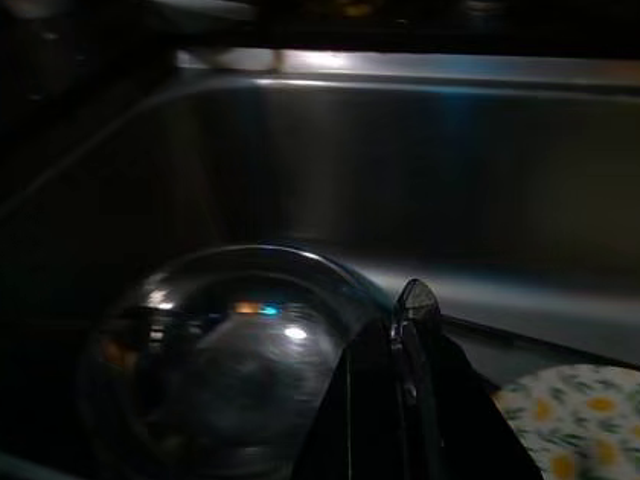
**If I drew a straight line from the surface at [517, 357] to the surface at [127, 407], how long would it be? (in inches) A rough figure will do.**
12

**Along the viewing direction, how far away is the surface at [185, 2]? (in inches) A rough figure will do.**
17

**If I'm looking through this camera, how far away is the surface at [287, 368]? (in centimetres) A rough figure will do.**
33

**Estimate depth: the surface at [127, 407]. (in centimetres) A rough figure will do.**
31

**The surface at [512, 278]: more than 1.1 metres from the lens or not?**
No

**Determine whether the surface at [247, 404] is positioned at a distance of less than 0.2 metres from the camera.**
No

